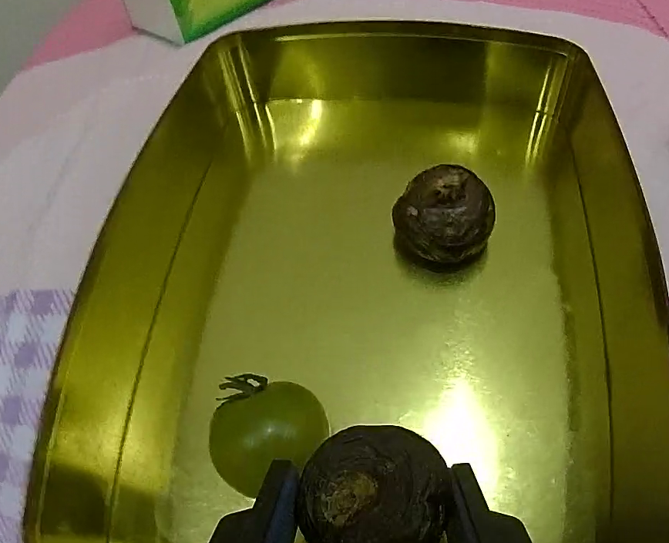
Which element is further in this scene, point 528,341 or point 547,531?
point 528,341

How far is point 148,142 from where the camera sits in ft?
0.55

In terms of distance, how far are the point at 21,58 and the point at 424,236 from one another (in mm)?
673

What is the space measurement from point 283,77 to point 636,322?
195mm

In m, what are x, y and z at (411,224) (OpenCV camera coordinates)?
(0.027, -0.017, 0.170)

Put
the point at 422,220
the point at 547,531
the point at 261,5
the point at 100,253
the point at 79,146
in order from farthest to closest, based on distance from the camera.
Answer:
the point at 261,5 > the point at 79,146 > the point at 422,220 > the point at 100,253 > the point at 547,531

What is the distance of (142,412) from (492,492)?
0.415ft

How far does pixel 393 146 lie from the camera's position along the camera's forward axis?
0.22 meters

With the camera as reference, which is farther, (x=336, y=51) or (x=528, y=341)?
(x=336, y=51)

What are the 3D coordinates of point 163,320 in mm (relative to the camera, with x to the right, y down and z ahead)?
(-68, 18, 180)

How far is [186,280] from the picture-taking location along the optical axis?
18.9 centimetres

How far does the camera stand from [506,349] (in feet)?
0.52

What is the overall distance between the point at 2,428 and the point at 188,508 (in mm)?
103

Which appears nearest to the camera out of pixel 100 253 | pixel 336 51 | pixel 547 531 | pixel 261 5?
pixel 547 531

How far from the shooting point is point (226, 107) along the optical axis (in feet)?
0.75

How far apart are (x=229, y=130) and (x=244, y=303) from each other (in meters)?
0.10

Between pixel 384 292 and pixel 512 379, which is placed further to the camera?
pixel 384 292

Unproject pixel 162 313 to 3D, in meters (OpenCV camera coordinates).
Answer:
(-0.069, 0.015, 0.181)

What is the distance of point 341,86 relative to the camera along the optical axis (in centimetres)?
23.1

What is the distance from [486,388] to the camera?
0.15 meters

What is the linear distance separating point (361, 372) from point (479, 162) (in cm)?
11.2

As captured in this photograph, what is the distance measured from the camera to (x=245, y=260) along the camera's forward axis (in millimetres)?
191

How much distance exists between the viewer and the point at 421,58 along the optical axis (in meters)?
0.21
